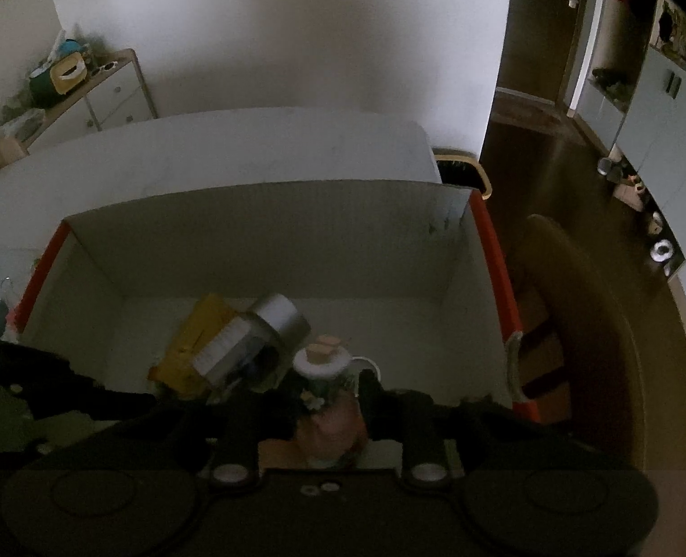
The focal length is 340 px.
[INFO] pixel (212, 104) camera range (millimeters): 1108
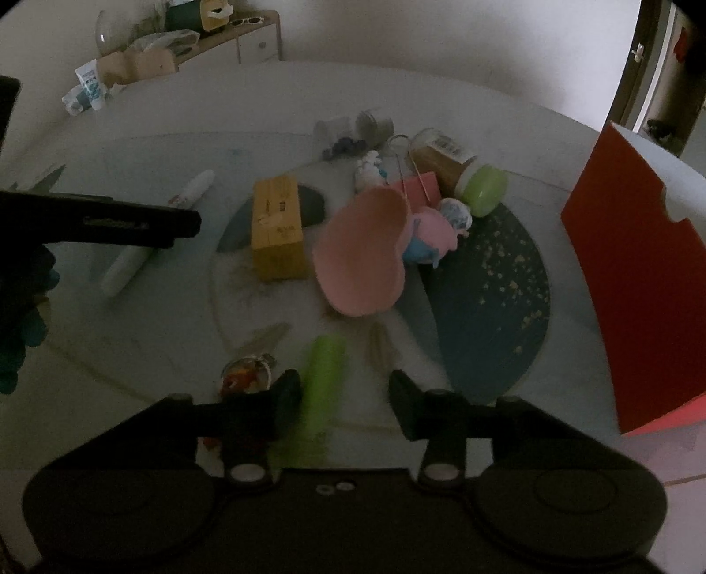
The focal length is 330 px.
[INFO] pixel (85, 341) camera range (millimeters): 184
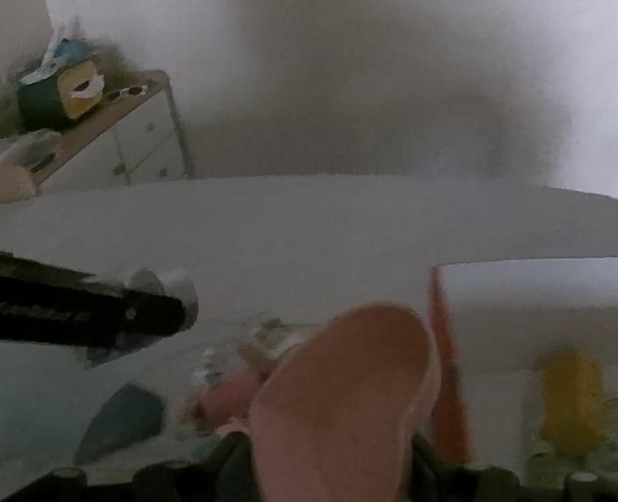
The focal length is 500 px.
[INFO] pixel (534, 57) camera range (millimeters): 1109
